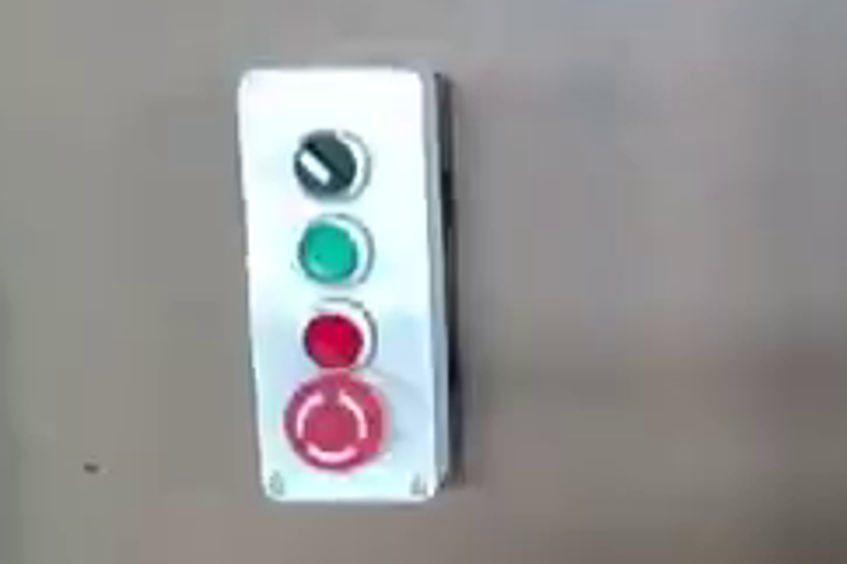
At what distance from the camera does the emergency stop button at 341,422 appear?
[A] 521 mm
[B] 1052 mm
A
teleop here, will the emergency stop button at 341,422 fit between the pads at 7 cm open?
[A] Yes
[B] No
A
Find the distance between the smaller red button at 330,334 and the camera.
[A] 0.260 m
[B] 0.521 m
B
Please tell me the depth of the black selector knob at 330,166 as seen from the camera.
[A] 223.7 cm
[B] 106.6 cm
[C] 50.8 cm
C
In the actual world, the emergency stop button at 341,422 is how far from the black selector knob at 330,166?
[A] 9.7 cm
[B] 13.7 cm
A
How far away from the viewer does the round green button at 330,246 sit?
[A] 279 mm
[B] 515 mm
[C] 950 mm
B
